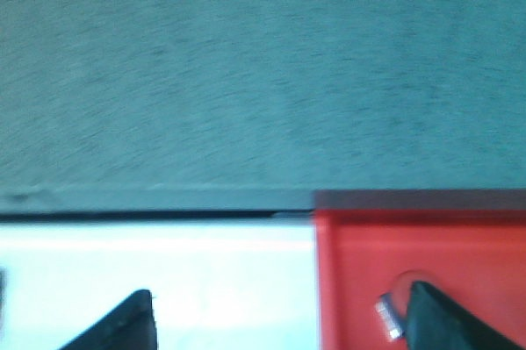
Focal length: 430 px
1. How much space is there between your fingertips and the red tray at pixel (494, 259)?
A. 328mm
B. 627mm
A
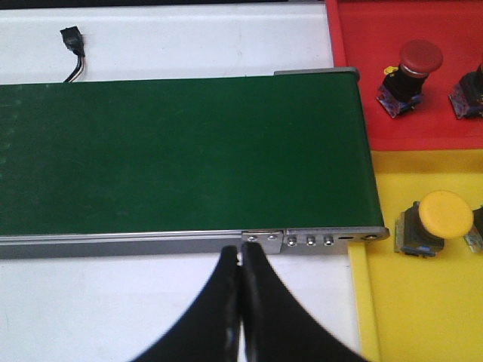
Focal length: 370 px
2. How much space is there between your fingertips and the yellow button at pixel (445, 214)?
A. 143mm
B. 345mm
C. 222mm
C
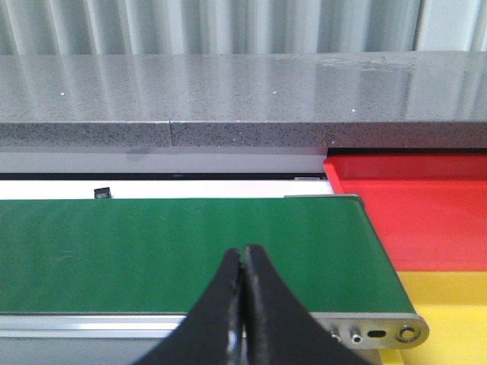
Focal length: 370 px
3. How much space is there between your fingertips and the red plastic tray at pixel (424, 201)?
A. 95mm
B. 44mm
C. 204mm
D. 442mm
D
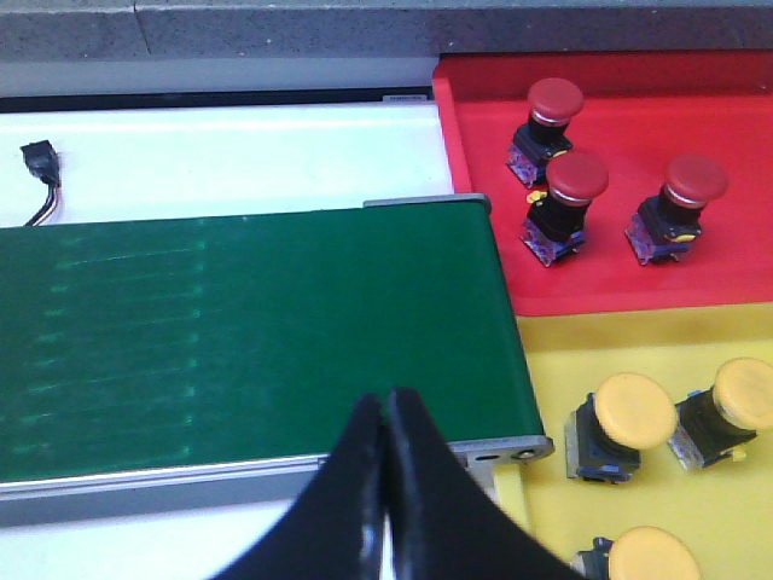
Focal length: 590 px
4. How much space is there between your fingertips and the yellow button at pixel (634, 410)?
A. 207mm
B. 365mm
A
